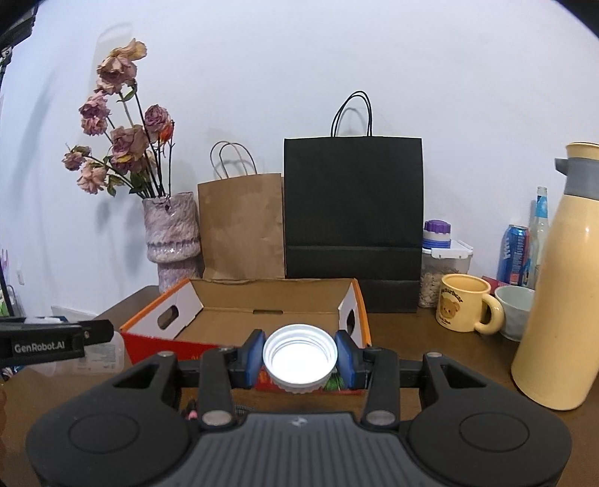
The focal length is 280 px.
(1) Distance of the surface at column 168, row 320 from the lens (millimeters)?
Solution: 449mm
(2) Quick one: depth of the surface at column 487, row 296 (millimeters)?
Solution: 390mm
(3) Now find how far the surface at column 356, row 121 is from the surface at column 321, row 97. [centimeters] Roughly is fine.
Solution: 10cm
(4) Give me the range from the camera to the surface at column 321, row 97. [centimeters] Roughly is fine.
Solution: 53cm
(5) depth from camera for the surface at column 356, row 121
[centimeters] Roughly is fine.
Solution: 54cm
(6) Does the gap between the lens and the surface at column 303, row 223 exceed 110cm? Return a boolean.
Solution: false
